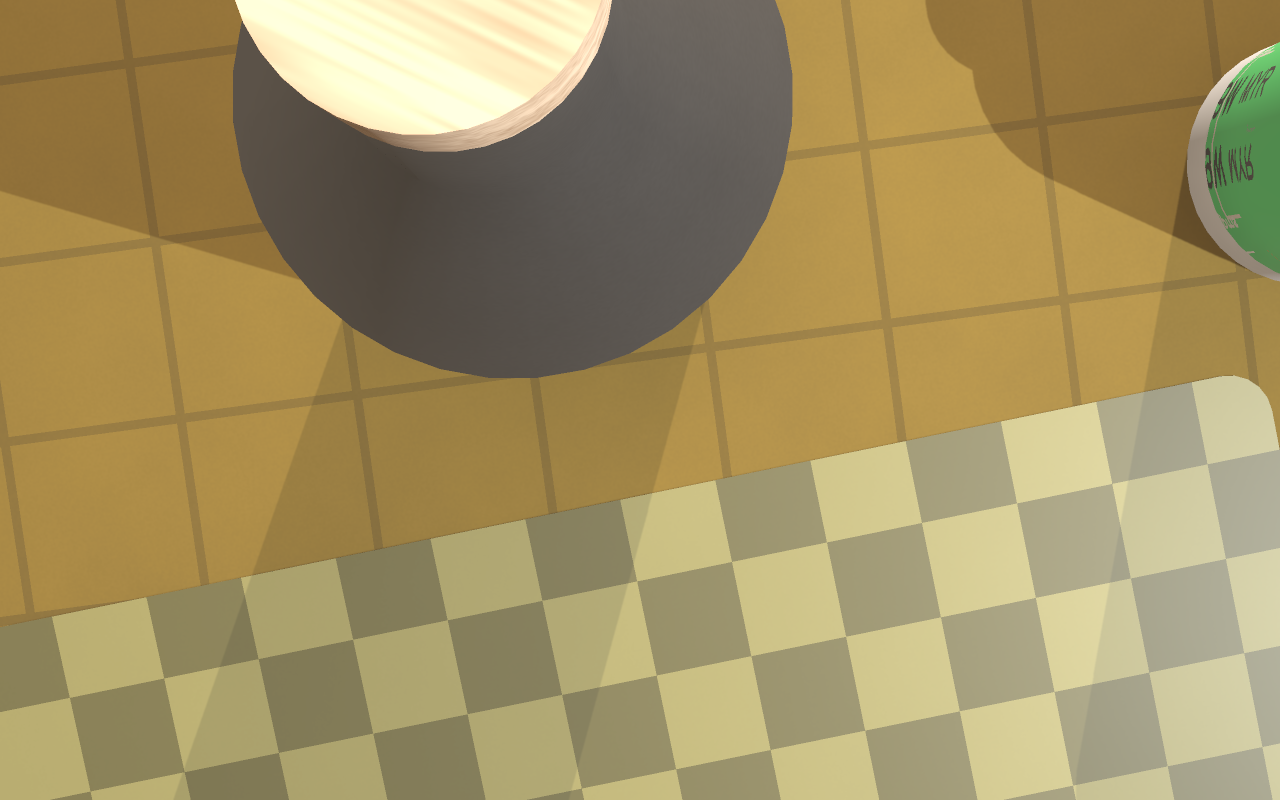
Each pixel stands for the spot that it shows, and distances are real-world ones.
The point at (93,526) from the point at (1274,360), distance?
274 mm.

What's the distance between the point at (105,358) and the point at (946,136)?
199 mm.

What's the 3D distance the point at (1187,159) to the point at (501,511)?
176 mm.

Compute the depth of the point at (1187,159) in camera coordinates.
455 mm.

